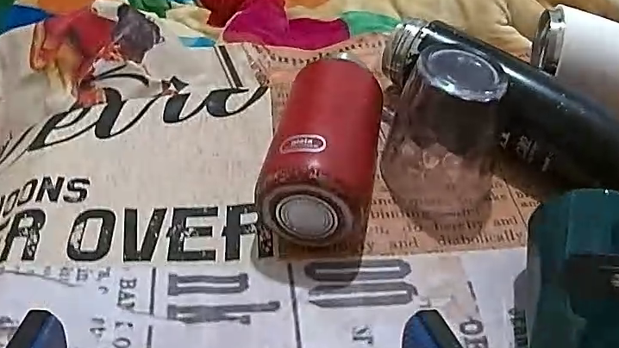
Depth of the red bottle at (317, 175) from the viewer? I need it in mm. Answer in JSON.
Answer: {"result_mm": 253}
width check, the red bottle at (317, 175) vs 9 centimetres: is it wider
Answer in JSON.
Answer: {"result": false}
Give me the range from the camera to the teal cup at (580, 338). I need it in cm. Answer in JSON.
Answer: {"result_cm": 17.8}
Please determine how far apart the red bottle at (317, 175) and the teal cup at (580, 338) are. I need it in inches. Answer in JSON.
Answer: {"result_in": 5.7}
